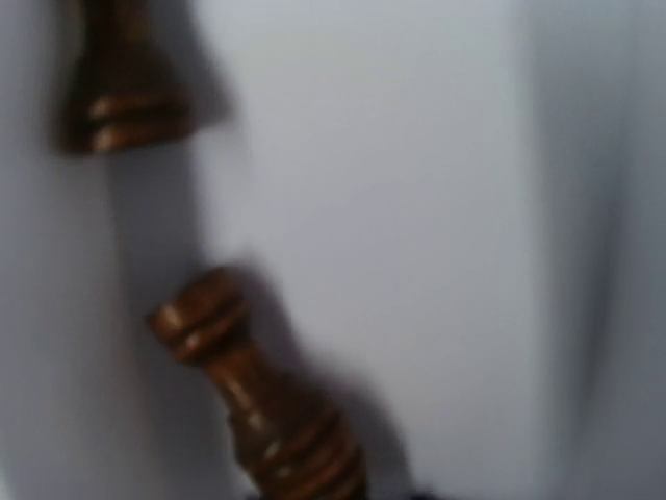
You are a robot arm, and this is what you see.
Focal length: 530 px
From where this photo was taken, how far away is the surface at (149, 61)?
About 6.4 centimetres
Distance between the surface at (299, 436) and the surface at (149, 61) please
About 5.3 centimetres
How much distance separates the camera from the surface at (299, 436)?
About 6.9 centimetres
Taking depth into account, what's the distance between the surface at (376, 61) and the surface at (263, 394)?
About 4.7 centimetres
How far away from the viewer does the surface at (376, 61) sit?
About 6.8 centimetres
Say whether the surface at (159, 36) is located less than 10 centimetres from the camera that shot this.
Yes
